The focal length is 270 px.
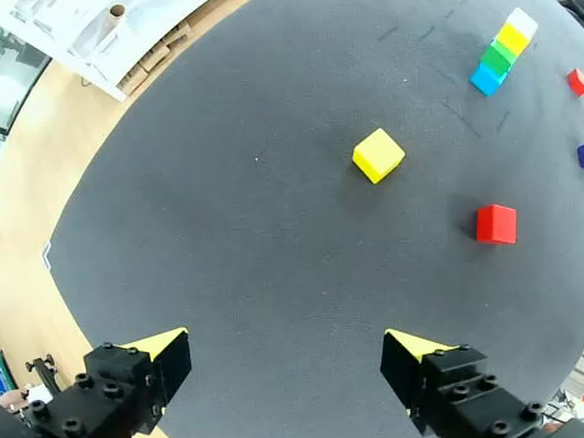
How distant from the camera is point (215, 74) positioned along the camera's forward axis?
26.4 cm

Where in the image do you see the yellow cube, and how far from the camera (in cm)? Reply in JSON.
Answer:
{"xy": [376, 156], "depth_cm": 20.0}

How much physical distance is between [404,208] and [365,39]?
0.642 feet

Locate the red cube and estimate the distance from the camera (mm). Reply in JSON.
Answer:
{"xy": [494, 223], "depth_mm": 180}

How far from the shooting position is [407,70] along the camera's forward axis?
0.235 m

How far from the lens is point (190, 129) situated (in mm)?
260

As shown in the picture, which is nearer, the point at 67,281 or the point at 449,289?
the point at 449,289

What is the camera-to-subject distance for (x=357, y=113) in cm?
23.7

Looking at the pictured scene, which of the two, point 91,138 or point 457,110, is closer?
point 457,110

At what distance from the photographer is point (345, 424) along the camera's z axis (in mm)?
205

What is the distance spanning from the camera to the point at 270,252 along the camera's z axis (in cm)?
23.4

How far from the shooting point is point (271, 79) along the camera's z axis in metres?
0.253

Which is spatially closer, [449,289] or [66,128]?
[449,289]

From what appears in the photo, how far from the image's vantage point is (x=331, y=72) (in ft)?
0.804

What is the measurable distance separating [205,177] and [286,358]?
190 mm

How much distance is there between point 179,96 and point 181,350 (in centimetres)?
27.6

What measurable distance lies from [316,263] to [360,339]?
0.263ft

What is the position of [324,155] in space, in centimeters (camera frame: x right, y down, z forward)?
(3.0, -5.8, 23.7)

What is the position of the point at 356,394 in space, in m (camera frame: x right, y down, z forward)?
(0.063, 0.165, 0.208)
